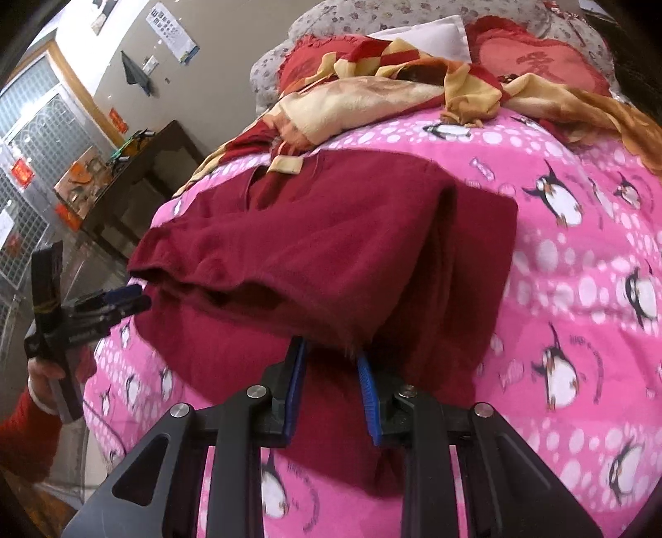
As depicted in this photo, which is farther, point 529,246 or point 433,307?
point 529,246

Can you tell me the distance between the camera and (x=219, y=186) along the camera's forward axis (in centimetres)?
31.0

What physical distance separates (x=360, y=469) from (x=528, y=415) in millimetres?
107

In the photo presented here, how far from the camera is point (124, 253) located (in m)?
1.715

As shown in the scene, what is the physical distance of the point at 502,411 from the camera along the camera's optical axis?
4.29 inches

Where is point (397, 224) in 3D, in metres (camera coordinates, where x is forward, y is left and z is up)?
(0.100, -0.027, 0.022)

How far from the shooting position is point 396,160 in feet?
0.600

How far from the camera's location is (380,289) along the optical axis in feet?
0.313

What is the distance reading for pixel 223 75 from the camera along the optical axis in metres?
0.983

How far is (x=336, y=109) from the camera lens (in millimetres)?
248

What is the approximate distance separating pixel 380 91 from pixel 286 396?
31.9cm

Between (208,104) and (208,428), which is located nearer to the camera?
(208,428)

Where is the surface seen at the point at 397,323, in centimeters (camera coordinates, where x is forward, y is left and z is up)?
(10.9, -2.9, -2.0)

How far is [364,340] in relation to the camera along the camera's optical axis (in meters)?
0.098

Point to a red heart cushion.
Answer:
[538,61]

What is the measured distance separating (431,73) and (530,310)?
287 mm

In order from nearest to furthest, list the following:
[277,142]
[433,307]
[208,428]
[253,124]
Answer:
[208,428], [433,307], [277,142], [253,124]
